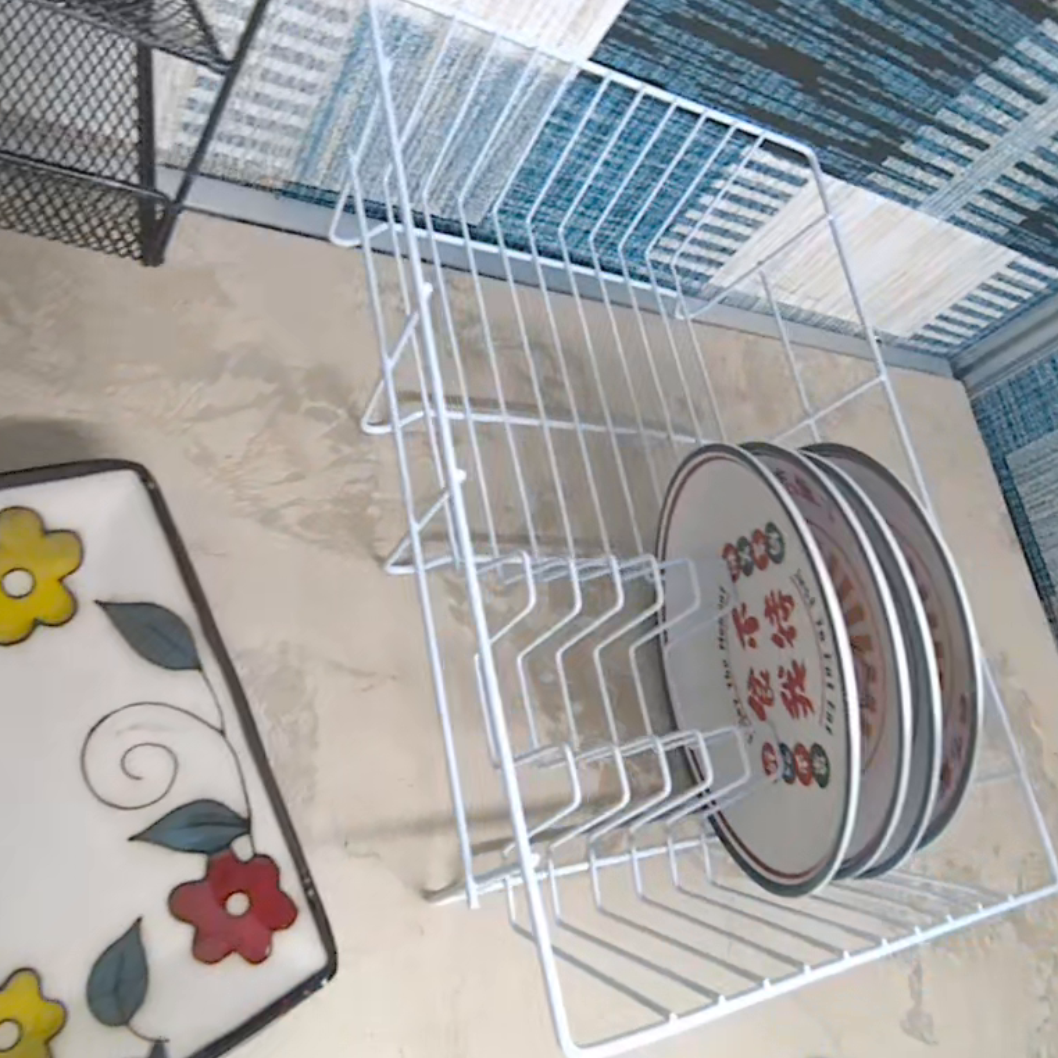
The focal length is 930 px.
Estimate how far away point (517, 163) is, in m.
0.555
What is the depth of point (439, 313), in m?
0.553
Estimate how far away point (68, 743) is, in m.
0.340
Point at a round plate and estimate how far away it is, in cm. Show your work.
Location: (749, 628)
Edge pixels: (730, 445), (782, 894)
Span in the image = √((782 - 730)² + (894 - 445)²) = 452 px
Physical span ≈ 20.2 cm
Depth = focal length × physical span / span in the image = 930 × 20.2 / 452 = 41.6 cm
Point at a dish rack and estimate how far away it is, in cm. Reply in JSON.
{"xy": [554, 206], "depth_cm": 59.3}
